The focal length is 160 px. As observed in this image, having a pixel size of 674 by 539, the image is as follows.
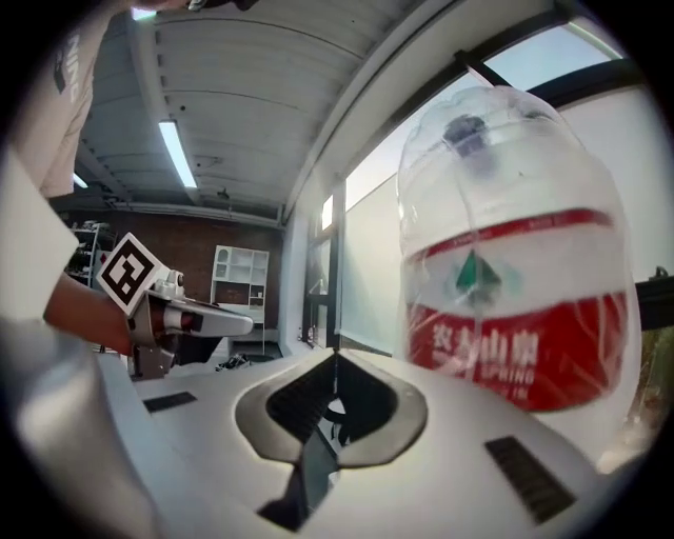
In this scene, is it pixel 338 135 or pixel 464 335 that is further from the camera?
pixel 338 135

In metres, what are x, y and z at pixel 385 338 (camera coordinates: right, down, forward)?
(0.307, 0.456, 1.003)

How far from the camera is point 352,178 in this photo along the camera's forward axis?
1.654 m

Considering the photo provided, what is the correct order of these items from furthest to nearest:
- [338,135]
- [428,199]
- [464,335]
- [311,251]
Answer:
1. [311,251]
2. [338,135]
3. [428,199]
4. [464,335]

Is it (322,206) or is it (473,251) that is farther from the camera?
(322,206)

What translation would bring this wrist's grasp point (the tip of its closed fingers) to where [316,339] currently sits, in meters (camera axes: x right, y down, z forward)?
(-0.331, 0.919, 2.026)

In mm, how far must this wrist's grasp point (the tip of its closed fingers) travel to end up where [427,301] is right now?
76

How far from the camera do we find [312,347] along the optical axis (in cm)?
200.0

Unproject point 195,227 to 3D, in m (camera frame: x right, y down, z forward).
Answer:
(-2.963, -0.878, 2.530)

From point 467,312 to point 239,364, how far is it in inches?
98.83

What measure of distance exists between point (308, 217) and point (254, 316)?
194.5cm

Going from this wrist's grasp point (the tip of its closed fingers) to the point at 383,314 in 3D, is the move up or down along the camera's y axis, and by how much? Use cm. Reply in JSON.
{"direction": "down", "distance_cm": 24.6}

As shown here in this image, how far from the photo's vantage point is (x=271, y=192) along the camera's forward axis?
2632 millimetres

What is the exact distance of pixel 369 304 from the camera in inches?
47.28

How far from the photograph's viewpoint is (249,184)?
92.43 inches

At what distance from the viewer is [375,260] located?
1189 millimetres

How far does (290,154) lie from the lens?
179.9 centimetres

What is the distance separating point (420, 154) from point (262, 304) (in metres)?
3.293

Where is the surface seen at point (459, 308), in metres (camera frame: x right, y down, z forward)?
(0.068, 0.022, 0.077)

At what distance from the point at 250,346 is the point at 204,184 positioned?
3.085 m

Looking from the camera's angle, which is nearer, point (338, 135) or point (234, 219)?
point (338, 135)

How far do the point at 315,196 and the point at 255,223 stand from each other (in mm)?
1517

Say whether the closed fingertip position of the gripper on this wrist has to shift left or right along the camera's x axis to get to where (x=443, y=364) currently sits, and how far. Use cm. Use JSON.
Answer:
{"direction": "right", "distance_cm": 7.1}

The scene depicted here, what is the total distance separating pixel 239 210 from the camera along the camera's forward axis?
291.6cm

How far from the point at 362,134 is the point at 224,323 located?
5.837ft

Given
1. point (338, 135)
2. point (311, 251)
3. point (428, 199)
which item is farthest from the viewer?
point (311, 251)

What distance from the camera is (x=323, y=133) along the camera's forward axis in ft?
4.327
